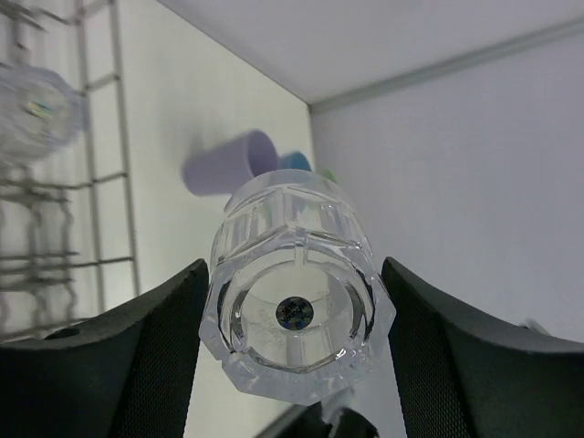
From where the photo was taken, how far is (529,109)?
30.82 inches

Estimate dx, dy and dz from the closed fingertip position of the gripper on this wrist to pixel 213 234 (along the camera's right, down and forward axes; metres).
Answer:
(-0.133, 0.003, 0.427)

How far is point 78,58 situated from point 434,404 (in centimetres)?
49.4

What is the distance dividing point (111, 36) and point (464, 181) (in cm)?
75.8

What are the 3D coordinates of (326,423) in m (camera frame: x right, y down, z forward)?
(0.057, 0.399, 0.696)

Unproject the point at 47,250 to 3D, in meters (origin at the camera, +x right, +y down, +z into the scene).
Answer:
(-0.250, 0.030, 0.354)

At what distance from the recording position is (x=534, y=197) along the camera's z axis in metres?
0.78

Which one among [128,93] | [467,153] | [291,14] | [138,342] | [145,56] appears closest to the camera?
[138,342]

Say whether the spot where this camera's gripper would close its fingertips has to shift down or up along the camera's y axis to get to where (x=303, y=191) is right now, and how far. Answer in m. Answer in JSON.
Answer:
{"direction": "up", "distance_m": 0.031}

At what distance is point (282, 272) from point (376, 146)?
881 mm

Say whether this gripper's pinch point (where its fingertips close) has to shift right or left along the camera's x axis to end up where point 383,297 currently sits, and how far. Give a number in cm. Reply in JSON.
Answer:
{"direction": "right", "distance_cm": 3.0}

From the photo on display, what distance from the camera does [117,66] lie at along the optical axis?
458 mm

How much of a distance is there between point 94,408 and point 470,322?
8.0cm

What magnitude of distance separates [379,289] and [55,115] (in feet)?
1.01

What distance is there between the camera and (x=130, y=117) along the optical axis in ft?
1.52

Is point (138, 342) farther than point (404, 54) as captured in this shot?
No

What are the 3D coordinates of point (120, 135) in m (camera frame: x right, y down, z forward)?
(-0.223, -0.108, 0.449)

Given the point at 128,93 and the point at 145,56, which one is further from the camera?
the point at 145,56

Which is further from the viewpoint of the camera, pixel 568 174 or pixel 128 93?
pixel 568 174

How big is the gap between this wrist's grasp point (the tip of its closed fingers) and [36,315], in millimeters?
320

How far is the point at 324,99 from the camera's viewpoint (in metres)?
0.99

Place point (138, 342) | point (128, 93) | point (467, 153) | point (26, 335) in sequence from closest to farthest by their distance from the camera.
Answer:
point (138, 342)
point (26, 335)
point (128, 93)
point (467, 153)

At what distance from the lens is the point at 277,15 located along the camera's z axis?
0.62 m

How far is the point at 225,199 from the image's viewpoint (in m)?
0.61

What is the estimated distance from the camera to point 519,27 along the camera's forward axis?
754 mm

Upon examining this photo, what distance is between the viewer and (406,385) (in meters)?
0.11

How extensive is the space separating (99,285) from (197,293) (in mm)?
330
